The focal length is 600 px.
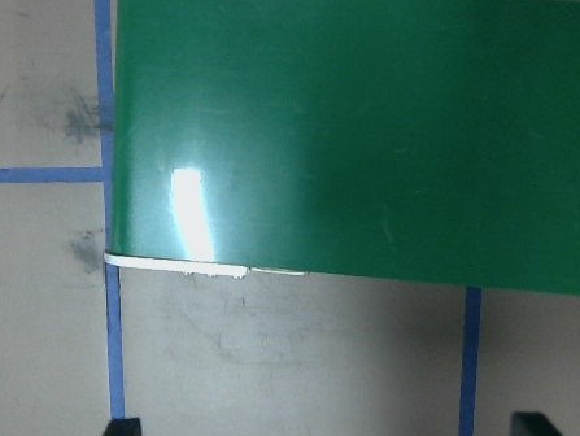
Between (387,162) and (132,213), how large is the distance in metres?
0.14

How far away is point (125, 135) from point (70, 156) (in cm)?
9.3

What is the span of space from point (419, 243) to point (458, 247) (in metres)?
0.02

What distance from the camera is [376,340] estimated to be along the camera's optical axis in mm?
405

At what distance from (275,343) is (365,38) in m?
0.21

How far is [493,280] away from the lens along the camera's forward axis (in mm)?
321

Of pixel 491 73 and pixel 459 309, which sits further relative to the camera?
pixel 459 309

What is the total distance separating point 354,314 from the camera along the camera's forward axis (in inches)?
15.85

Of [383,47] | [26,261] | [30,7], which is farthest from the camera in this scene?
[26,261]

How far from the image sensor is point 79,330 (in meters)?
0.41

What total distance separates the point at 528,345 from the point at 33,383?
1.121 ft

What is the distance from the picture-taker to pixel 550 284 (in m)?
0.32

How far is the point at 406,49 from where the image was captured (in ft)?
1.01

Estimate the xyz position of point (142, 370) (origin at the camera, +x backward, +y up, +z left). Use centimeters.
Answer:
(-41.7, -10.6, 10.3)

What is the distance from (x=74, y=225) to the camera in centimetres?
40.3

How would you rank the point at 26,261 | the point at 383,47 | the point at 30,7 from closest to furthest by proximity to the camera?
the point at 383,47, the point at 30,7, the point at 26,261

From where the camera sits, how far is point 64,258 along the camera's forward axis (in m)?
0.41

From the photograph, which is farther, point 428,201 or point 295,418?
point 295,418

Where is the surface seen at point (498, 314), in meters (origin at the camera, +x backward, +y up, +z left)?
(-0.398, -0.063, -0.137)

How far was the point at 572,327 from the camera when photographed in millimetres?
397

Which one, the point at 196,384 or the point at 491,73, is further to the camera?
the point at 196,384

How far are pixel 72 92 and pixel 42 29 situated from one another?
44 mm

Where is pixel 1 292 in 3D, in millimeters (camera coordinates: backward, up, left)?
(-413, -52, 200)
